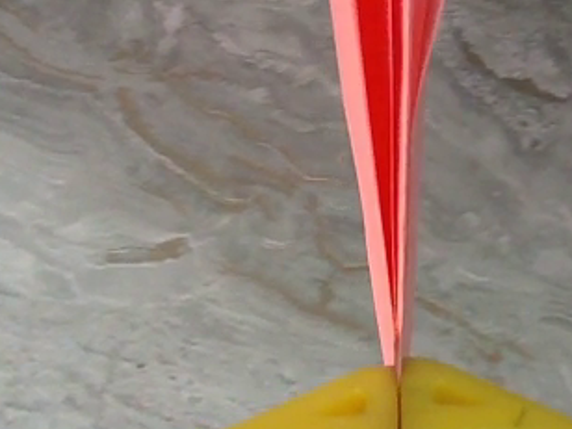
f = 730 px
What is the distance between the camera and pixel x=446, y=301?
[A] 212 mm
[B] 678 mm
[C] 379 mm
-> [A]
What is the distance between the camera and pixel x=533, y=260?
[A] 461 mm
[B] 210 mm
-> [B]
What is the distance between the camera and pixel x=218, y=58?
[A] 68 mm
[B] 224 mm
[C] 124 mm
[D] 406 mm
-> [B]
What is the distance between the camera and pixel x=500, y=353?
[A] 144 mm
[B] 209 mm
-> [B]
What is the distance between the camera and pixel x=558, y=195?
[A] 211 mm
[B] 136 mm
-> [A]
